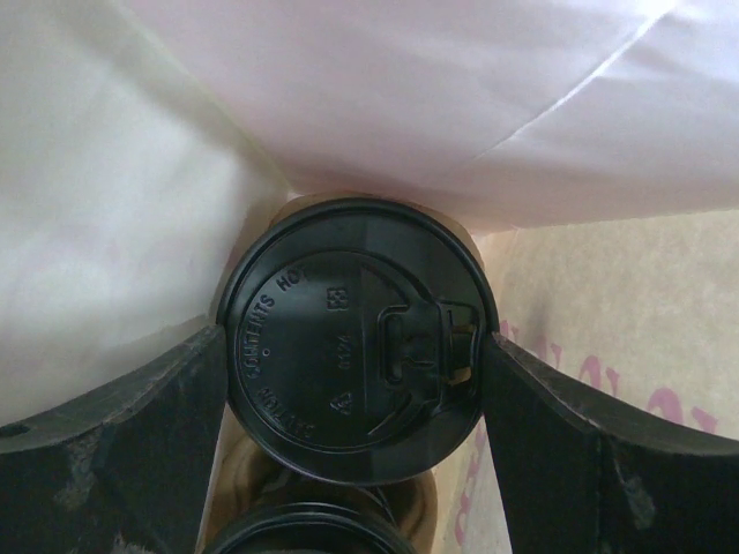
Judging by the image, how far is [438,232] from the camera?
5.68 inches

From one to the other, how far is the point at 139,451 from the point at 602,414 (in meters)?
0.080

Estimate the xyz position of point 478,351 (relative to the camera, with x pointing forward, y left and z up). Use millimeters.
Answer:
(142, -31, -21)

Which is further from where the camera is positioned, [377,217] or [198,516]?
[377,217]

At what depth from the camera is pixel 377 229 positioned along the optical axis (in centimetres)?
14.4

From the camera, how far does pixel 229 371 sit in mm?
144

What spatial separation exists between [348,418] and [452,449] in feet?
0.101

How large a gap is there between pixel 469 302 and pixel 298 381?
54mm

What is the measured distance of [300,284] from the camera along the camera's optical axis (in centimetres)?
14.4

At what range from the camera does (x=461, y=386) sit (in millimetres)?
141

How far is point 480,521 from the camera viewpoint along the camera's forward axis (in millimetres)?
234

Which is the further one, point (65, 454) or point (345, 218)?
point (345, 218)

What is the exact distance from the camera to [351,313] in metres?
0.143

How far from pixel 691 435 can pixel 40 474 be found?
0.089 meters

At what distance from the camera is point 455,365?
5.57 inches

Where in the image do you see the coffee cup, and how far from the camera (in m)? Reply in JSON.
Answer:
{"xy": [355, 336], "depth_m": 0.143}

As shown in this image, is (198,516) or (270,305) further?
(270,305)

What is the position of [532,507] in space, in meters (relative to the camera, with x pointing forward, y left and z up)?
(0.102, -0.034, -0.047)
